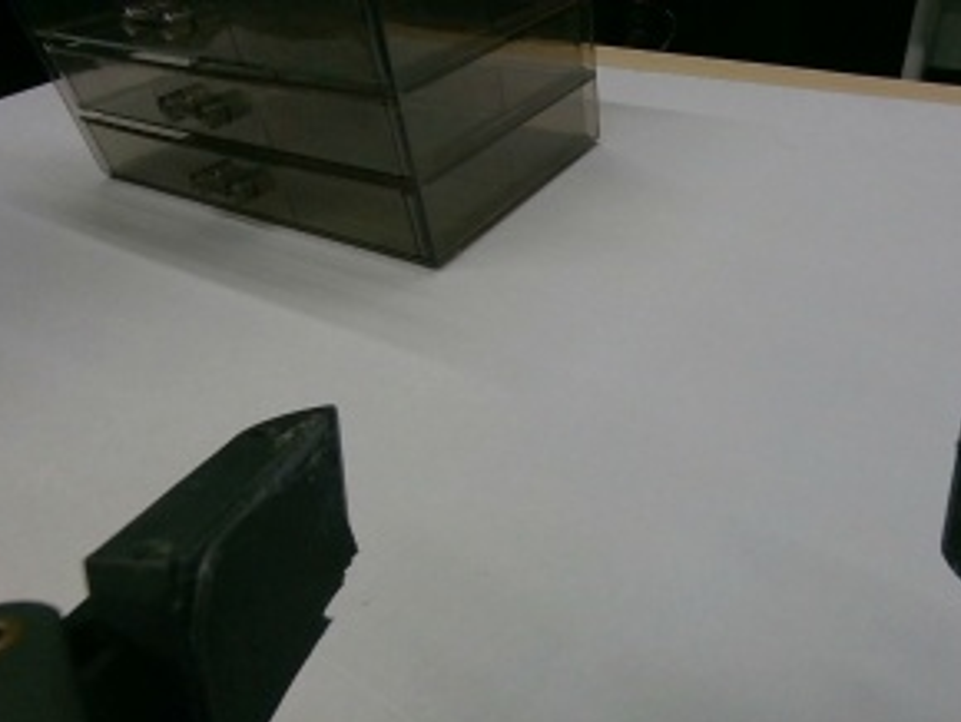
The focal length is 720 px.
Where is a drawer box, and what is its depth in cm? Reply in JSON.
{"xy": [329, 101], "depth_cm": 25.9}
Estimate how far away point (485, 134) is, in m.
0.29
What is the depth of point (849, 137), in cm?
34.6
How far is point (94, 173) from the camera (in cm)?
39.0
